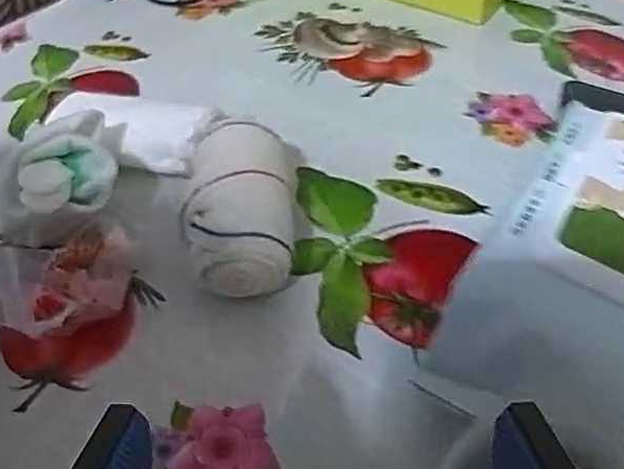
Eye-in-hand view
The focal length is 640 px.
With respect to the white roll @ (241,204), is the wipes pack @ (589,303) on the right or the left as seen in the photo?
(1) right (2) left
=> 1
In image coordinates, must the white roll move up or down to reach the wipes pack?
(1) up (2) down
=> 2
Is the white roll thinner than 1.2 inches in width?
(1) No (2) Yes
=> 1
